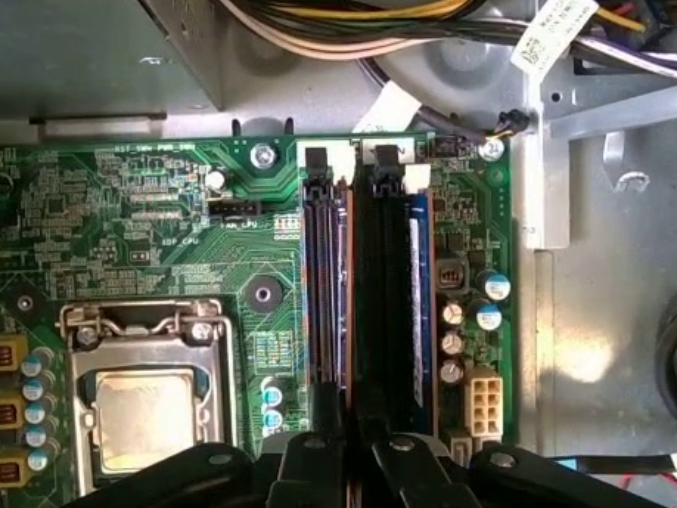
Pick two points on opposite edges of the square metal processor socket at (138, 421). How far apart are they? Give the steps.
True size ≈ 3.1 cm
Opposite edges: (97, 424), (197, 419)
Apparent size = sqrt((197 - 97)^2 + (424 - 419)^2) = 100 px
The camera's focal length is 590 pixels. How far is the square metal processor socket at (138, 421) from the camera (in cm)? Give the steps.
Depth = focal length * true size / apparent size = 590 * 3.1 / 100 = 18.3 cm
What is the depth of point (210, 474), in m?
0.099
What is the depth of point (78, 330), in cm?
18.2
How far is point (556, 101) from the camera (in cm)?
19.0
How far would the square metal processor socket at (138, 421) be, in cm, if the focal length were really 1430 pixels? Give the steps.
Depth = focal length * true size / apparent size = 1430 * 3.1 / 100 = 44.3 cm
